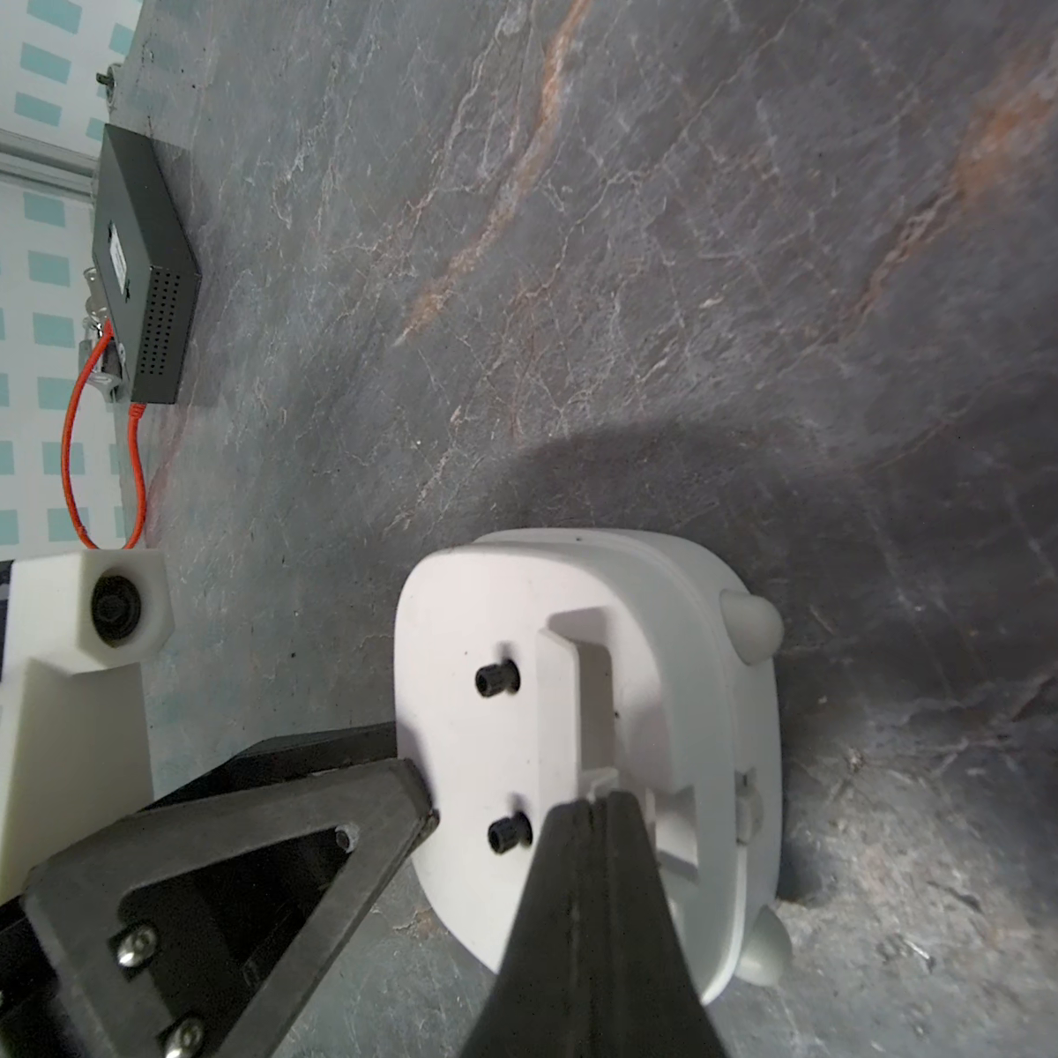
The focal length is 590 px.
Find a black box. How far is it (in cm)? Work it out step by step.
Position in the image: (141, 251)
Edge pixels: (109, 126), (178, 387)
Size in pixels = √((178 - 109)² + (387 - 126)²) = 270 px
Actual size ≈ 18.0 cm
Depth = focal length × actual size / size in pixels = 590 × 18.0 / 270 = 39.3 cm
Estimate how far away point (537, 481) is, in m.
0.172
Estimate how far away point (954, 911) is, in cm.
10.4
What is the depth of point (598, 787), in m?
0.103
